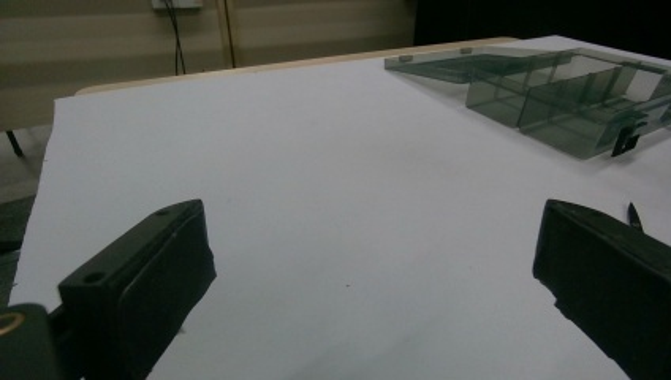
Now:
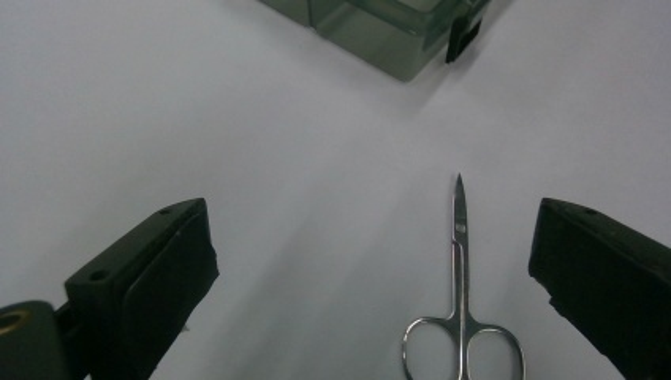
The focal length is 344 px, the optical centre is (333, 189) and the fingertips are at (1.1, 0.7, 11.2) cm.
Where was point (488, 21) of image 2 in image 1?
[645, 144]
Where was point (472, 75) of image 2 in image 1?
[632, 166]
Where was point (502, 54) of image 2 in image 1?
[656, 162]
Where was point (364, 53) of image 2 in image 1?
[555, 142]
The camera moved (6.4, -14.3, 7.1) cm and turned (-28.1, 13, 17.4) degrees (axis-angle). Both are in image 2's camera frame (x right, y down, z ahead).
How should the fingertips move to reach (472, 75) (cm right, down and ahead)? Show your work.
Same point in image 1: (632, 166)
Lens distortion: small
Without the rotation = (632, 166) rotated by (28.1, -13, -17.4) degrees = (518, -93)
Disparity in y = -93 - 75 = -168 px
Pixels from centre = -93 - 189 = -282 px
Depth = (focal length * move down - pixels from centre * move ahead) / disparity = (344 * (-14.3) - (-282) * 7.1) / (-168) = (-4919.2 - (-2002.2)) / (-168) = -2917 / (-168) = 17.4 cm
Right of the camera = (x - centre x) * depth / focal length = (472 - 333) * 17.4 / 344 = 7.0 cm
Down from the camera = (y - centre y) * depth / focal length = (75 - 189) * 17.4 / 344 = -5.8 cm
From the fingertips = (right, down, depth) - fingertips = (7.0, -5.8, 17.4) - (1.1, 0.7, 11.2) = (5.9, -6.5, 6.2) cm
Between the fingers? no
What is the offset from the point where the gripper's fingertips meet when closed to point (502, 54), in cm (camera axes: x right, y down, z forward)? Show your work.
Same point in image 1: (656, 162)
Lens distortion: small
Without the rotation = (656, 162) rotated by (28.1, -13, -17.4) degrees = (539, -104)
Disparity in y = -104 - 54 = -158 px
Pixels from centre = -104 - 189 = -293 px
Depth = (focal length * move down - pixels from centre * move ahead) / disparity = (344 * (-14.3) - (-293) * 7.1) / (-158) = (-4919.2 - (-2080.3)) / (-158) = -2838.9 / (-158) = 18.0 cm
Right of the camera = (x - centre x) * depth / focal length = (502 - 333) * 18.0 / 344 = 8.8 cm
Down from the camera = (y - centre y) * depth / focal length = (54 - 189) * 18.0 / 344 = -7.1 cm
From the fingertips = (right, down, depth) - fingertips = (8.8, -7.1, 18.0) - (1.1, 0.7, 11.2) = (7.7, -7.8, 6.8) cm
Between the fingers? no
